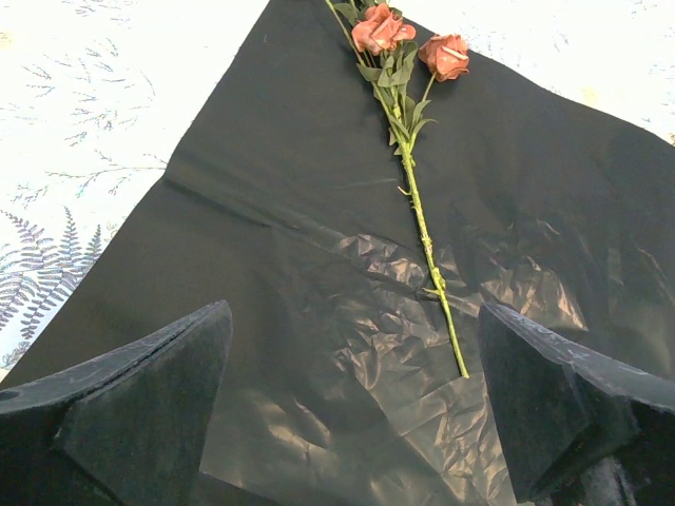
**Question:** Right or left — which way should the gripper go to back away from the rose stem at pixel (408, 162)?
**Answer:** left

**Question:** Horizontally in the photo, is the path from the black paper at pixel (576, 213) to the rose stem at pixel (408, 162) to the right or to the left?
**Answer:** left

